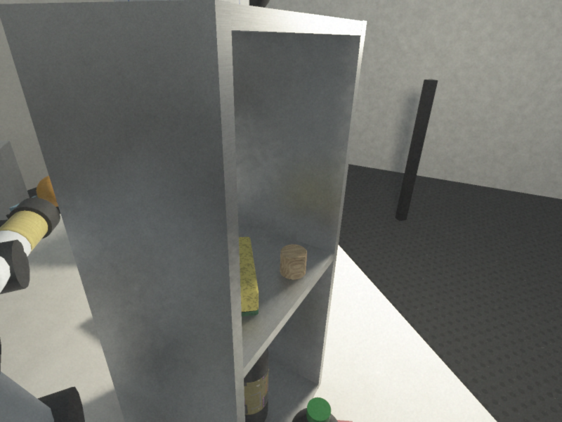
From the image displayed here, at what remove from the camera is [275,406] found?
575mm

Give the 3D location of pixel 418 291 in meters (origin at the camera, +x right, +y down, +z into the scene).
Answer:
(0.790, 0.463, 1.953)

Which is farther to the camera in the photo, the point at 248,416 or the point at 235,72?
the point at 248,416

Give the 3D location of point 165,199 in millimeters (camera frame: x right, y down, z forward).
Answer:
(-85, -9, 249)

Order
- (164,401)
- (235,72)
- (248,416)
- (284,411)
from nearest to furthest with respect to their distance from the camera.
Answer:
(164,401) < (235,72) < (248,416) < (284,411)

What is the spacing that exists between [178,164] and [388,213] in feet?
9.02

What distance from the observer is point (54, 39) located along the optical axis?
241 millimetres

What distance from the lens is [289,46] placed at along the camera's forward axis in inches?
15.61

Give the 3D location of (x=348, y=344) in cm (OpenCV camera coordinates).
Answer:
(14.2, 27.9, 70.9)

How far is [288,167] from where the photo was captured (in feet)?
1.52

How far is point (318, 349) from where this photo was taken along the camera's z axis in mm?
576

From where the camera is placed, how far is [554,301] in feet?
6.27

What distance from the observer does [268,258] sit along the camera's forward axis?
0.46 m

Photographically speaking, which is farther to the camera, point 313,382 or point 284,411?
point 313,382

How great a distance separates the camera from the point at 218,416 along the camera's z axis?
0.34m

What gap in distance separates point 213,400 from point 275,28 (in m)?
0.33

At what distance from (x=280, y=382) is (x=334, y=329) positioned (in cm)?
18.3

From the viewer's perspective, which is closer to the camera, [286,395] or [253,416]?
[253,416]

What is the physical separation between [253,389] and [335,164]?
34.5 centimetres

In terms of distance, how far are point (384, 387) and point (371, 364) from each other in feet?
0.17

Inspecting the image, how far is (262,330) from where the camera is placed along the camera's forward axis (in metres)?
0.35

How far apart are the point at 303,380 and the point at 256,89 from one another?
504 millimetres

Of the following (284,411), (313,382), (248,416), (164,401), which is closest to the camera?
(164,401)
